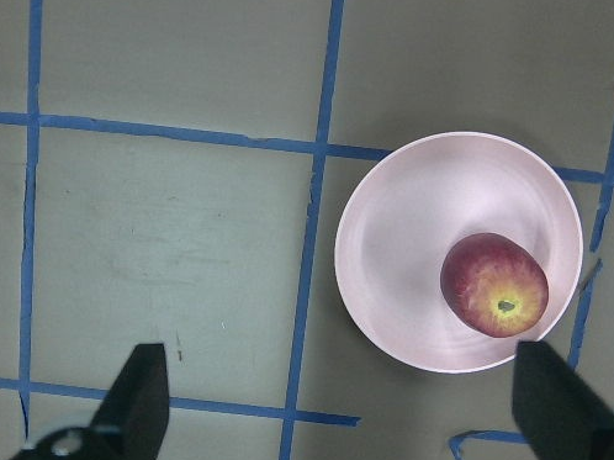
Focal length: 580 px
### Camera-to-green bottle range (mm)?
not in this picture

### Looking at this photo, what's the depth of the apple (mm)?
around 420 mm

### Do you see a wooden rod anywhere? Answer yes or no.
no

### quick q: the spot at (295,259) under 600 mm from the cam? Answer yes or no.
yes

### Quick one: depth of the spot at (62,139) (mm)?
around 471 mm

